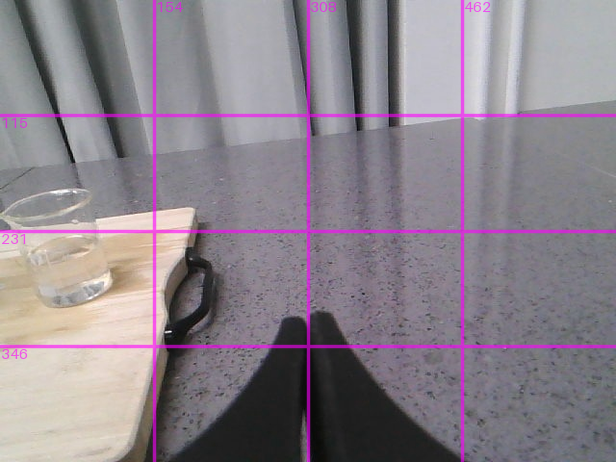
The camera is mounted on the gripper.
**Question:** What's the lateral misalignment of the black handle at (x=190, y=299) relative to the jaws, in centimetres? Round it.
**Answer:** left: 8 cm

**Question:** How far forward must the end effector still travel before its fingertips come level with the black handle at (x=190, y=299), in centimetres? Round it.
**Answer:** 18 cm

